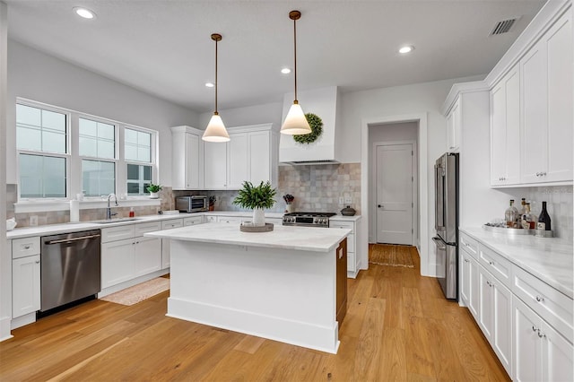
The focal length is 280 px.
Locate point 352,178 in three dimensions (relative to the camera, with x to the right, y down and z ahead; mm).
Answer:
(1096, -204, 4641)

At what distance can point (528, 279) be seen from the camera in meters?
1.52

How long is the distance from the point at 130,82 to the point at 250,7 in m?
2.63

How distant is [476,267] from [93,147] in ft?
16.0

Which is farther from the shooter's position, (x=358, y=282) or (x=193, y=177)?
(x=193, y=177)

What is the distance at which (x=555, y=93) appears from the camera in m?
1.85

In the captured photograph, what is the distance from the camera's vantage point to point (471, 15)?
8.34 feet

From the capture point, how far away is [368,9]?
8.04 feet

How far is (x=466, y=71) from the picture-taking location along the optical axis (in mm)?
3758

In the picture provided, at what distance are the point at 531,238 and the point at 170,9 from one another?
3692 mm

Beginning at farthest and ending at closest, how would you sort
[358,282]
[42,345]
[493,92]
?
[358,282], [493,92], [42,345]

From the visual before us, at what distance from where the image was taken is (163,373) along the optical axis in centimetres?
198

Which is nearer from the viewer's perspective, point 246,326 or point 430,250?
point 246,326

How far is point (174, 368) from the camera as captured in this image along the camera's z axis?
204 centimetres

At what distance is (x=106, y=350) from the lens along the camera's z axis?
2.27 metres

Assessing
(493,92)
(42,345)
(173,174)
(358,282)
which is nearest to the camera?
(42,345)

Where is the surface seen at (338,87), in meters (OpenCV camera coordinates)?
(0.81, -1.63, 4.33)

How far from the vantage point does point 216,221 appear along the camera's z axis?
16.4 feet

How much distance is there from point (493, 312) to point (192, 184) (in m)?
4.62

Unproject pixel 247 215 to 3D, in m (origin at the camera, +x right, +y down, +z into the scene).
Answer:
(-0.71, 0.44, 4.93)

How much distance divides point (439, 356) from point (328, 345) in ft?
2.84

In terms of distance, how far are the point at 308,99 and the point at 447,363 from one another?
3758 millimetres

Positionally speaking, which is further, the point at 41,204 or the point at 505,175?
the point at 41,204
